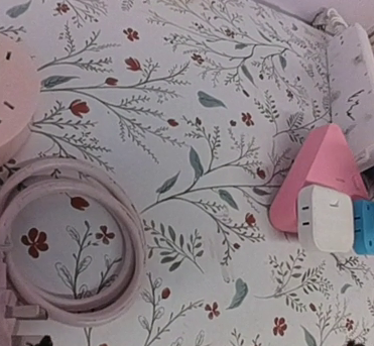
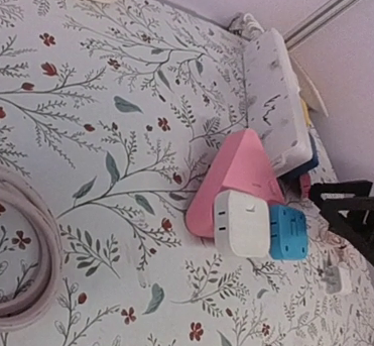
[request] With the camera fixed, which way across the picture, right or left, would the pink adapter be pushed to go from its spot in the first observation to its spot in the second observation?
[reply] left
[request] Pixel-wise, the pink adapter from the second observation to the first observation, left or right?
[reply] right
